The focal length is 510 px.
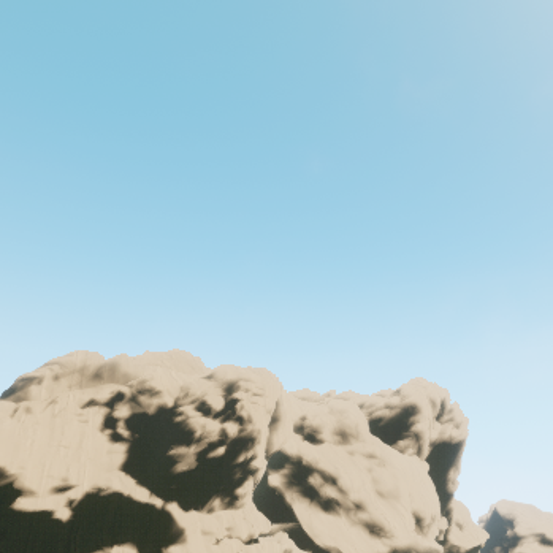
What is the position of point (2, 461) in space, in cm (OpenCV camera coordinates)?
(-2634, 1829, 5531)

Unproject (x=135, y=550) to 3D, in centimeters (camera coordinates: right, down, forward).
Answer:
(-1351, 2754, 5450)

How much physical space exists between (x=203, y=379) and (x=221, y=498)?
1750 centimetres

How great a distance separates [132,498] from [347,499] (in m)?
33.6

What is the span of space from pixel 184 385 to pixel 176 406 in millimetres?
3868

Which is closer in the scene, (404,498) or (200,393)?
(200,393)

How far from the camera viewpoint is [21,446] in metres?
57.9

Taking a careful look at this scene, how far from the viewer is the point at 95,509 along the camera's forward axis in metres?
56.6

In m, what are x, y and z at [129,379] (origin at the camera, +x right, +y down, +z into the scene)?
(-19.12, 13.94, 72.83)

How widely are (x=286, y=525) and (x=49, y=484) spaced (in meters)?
32.8

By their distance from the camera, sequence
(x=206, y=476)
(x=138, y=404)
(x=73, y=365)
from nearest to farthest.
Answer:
1. (x=206, y=476)
2. (x=138, y=404)
3. (x=73, y=365)

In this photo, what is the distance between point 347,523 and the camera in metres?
72.8

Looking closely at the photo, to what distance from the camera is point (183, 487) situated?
5933 cm

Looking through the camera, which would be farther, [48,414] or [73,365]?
[73,365]

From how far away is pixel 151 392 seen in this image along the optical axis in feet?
226

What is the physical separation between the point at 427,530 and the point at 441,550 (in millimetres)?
12685

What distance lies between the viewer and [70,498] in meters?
56.7

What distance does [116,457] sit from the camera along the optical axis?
62702 millimetres

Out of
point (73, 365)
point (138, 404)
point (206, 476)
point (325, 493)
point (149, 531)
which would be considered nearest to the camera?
point (149, 531)

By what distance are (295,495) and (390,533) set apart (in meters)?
15.3

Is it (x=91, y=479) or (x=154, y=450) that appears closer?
(x=91, y=479)

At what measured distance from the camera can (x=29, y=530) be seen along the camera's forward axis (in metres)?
54.5

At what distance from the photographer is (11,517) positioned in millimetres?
54107
